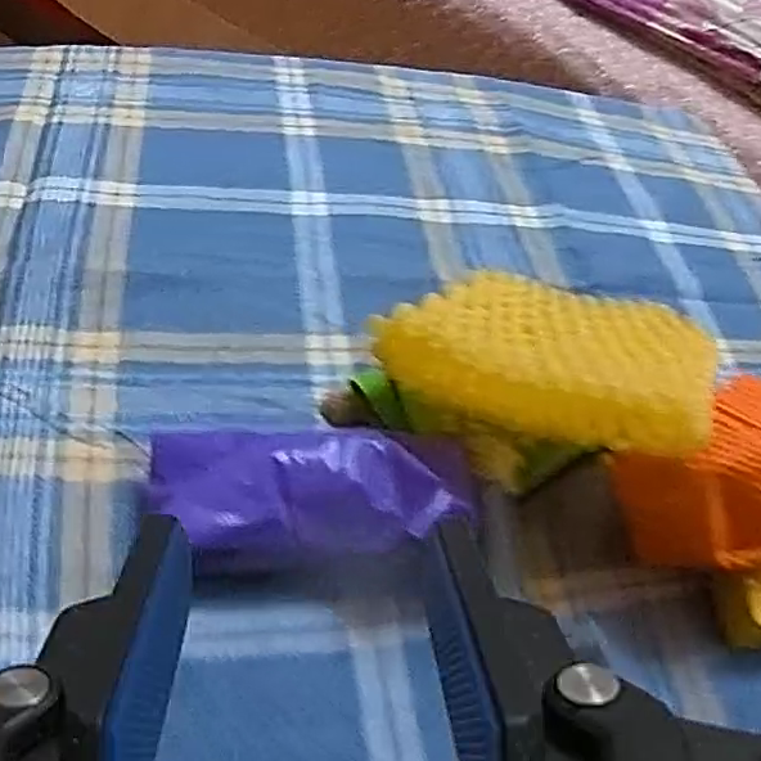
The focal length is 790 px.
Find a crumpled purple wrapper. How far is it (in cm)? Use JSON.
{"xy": [307, 496], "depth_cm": 17.5}
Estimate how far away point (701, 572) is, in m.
0.20
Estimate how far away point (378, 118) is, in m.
0.32
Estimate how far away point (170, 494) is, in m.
0.17
